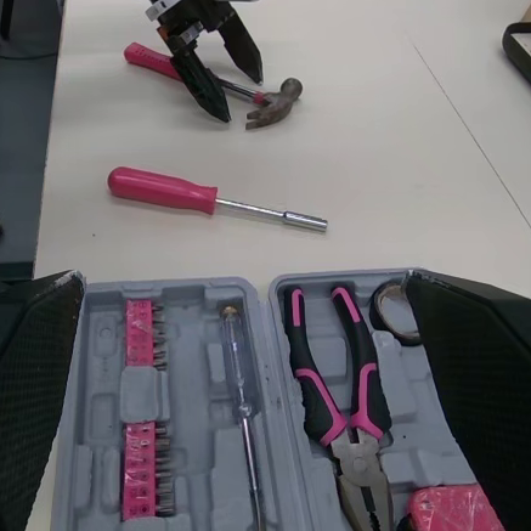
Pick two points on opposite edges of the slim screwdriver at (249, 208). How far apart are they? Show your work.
Real size ~ 17.2 cm
Endpoints: (108, 179), (327, 224)
Apparent size = sqrt((327 - 108)**2 + (224 - 179)**2) = 224 px
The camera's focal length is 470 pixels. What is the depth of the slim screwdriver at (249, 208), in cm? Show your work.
Depth = focal length * real size / apparent size = 470 * 17.2 / 224 = 36.1 cm
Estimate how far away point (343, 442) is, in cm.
25.8
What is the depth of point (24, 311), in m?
0.071
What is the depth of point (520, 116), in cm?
46.1
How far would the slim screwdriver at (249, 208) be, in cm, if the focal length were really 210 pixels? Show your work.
Depth = focal length * real size / apparent size = 210 * 17.2 / 224 = 16.1 cm
